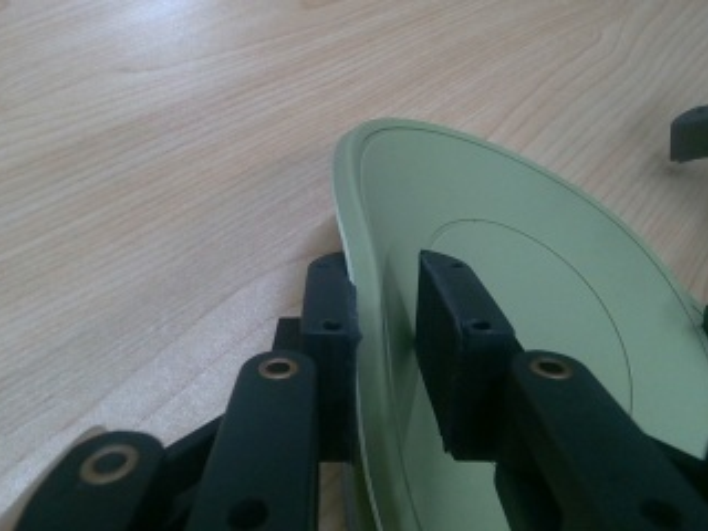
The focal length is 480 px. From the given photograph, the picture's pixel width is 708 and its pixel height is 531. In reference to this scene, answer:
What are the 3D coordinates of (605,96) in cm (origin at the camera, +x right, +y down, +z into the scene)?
(12.9, -8.7, 25.0)

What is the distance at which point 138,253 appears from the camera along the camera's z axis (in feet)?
0.480

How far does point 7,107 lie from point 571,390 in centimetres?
18.6

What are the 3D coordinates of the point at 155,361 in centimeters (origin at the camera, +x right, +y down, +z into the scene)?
(-5.6, 2.7, 13.3)

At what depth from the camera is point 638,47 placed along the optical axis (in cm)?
28.1

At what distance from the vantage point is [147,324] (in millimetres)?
137

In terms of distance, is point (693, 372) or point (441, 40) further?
point (441, 40)

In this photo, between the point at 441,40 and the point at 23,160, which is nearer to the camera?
the point at 23,160

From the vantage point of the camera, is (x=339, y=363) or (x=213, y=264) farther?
(x=213, y=264)

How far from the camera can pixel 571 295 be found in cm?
17.6

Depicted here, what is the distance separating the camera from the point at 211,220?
15.8cm

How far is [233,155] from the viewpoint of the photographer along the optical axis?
17.2cm

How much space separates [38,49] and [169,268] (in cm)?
10.2

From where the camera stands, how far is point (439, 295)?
0.091m

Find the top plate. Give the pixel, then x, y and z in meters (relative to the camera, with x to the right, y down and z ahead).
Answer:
[529,288], at (0.062, 0.008, 0.173)

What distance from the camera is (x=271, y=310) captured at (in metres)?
0.150

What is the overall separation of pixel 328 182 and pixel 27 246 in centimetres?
10.0
